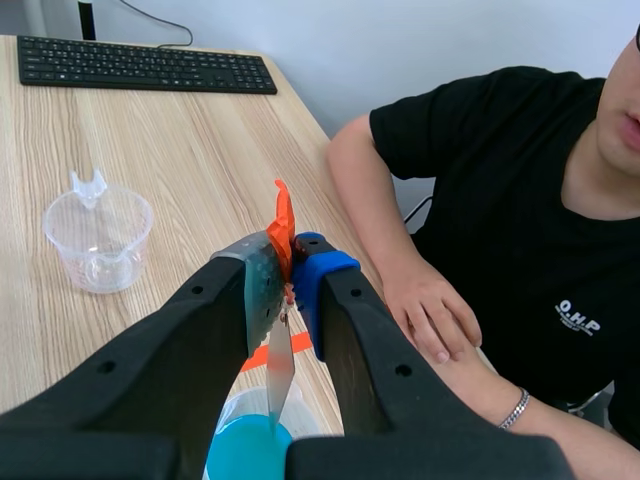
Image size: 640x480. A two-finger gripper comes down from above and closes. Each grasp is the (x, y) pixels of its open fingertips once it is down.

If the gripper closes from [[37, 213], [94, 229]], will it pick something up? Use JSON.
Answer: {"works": true}

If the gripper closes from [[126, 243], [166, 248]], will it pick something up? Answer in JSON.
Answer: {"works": true}

